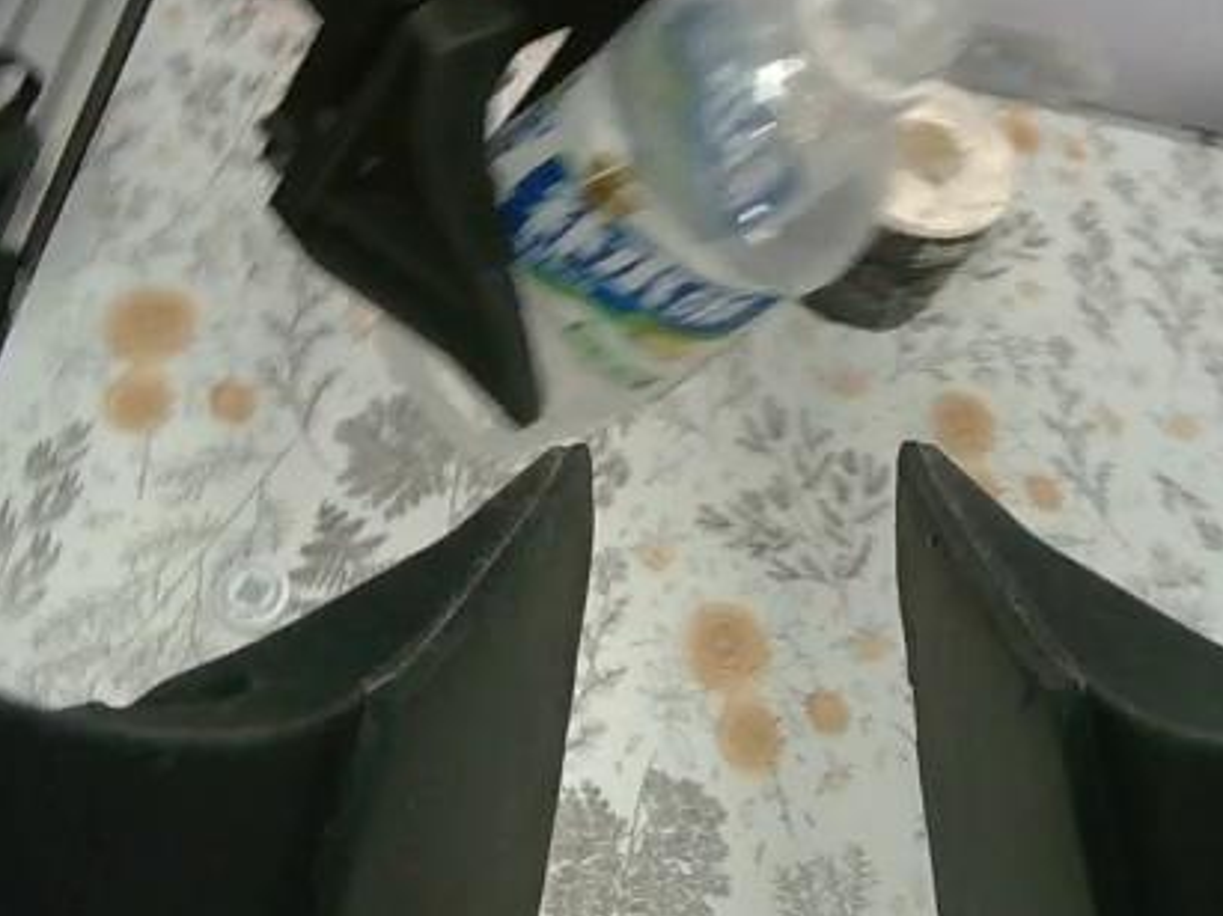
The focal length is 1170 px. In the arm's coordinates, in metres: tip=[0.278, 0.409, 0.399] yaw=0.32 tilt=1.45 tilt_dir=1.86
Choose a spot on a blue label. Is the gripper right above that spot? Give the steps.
Blue label: at (569, 248)
Going straight down, the gripper lands at: (488, 878)
Error right in the image: about -0.019 m, after correcting for the viewing angle (in raw pixels, the point is right of the landing spot)
Error up in the image: about 0.089 m
Image right, in the arm's axes = (cos(yaw), sin(yaw)) = (cos(0.32), sin(0.32)) = (0.949, 0.315)
Image up, in the arm's axes = (-sin(yaw), cos(yaw)) = (-0.315, 0.949)
Move = error right * image right + error up * image up = -0.019 * (0.949, 0.315) + 0.089 * (-0.315, 0.949) = (-0.046, 0.078) m
Target = tip + move = (0.278, 0.409) + (-0.046, 0.078) = (0.232, 0.487) m
Length of the move = sqrt((-0.046)^2 + 0.078^2) = 0.091 m
Lined up (within 0.02 m)? 0.091 >= 0.02, so no
